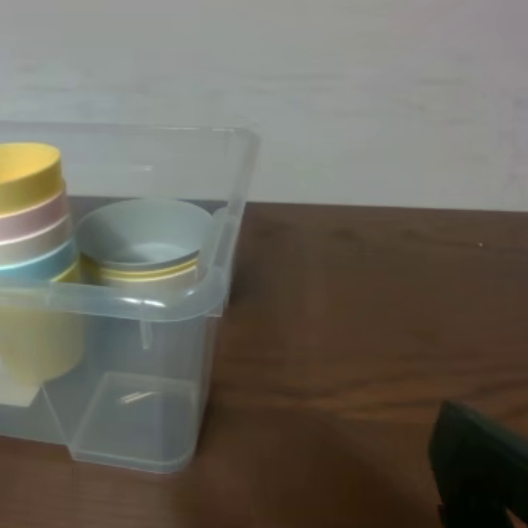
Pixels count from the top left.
Q1. Is the gripper going to be short of the pink cup at pixel x=16, y=225 even after moving 8.5 inches in the direction it points? True or false?
A1. false

Q2. Give the lateral move that would center the gripper on the pink cup at pixel x=16, y=225. Report lengths in inches. No need to be exact. Number only. Use signs: + is right.
A2. -4

